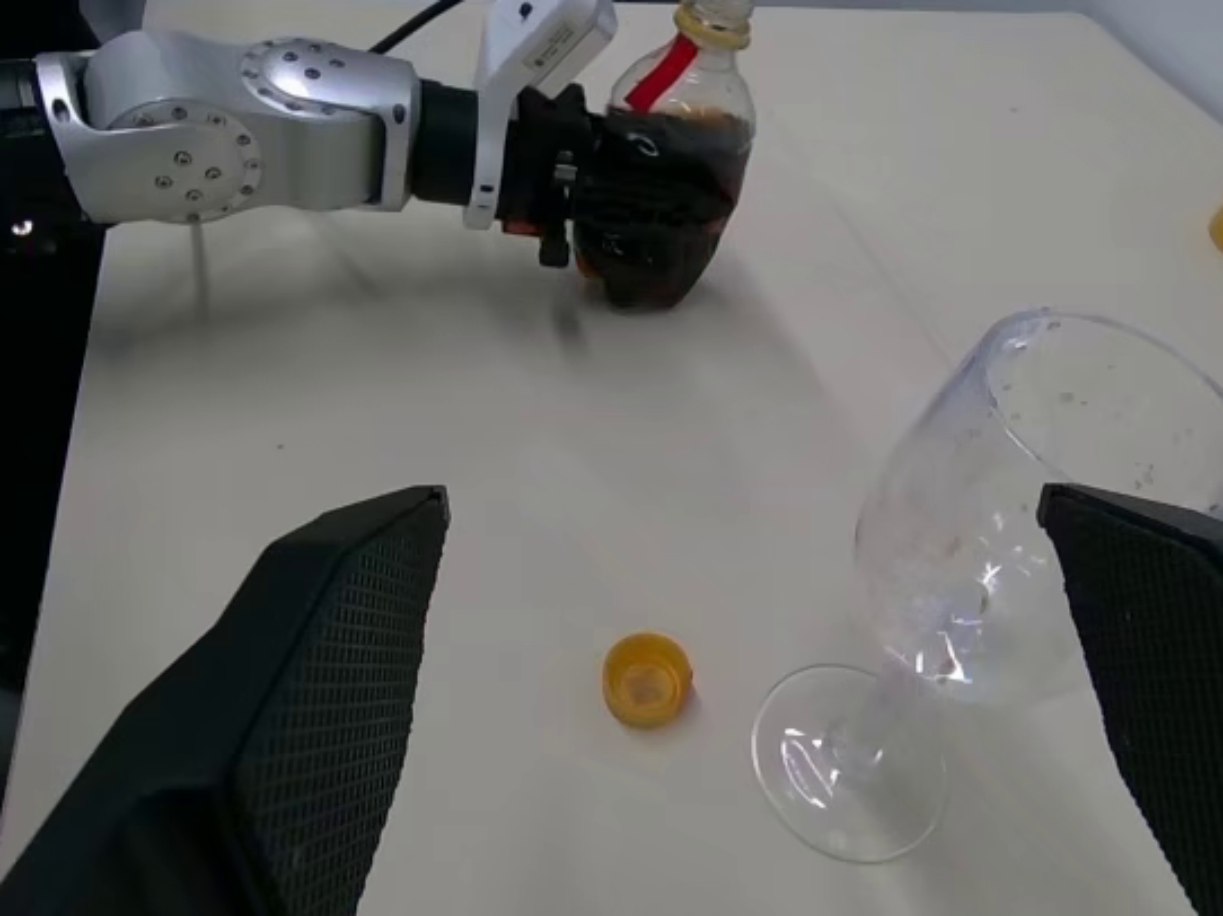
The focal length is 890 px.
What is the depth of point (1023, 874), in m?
0.284
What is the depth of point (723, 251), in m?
0.470
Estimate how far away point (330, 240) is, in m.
0.456
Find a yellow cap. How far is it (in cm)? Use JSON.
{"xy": [648, 666], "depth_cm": 31.7}
